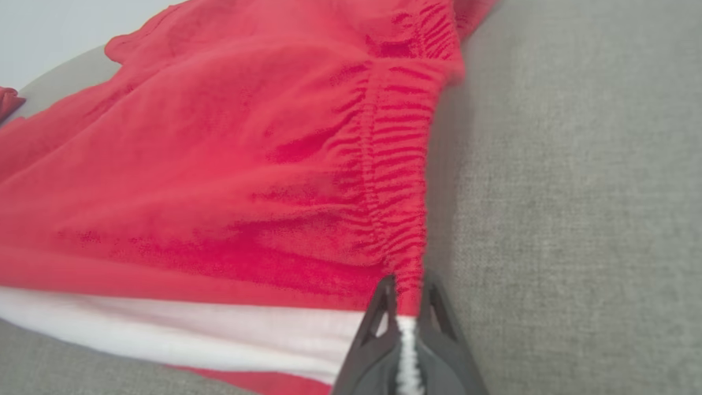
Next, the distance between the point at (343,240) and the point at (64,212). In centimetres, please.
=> About 13.0 centimetres
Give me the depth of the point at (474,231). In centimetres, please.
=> About 10.8 centimetres
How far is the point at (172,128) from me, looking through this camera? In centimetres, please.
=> About 16.7 centimetres
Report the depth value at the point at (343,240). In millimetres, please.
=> About 117 millimetres
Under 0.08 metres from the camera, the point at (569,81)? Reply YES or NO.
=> NO
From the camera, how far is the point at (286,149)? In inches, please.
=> About 5.5 inches
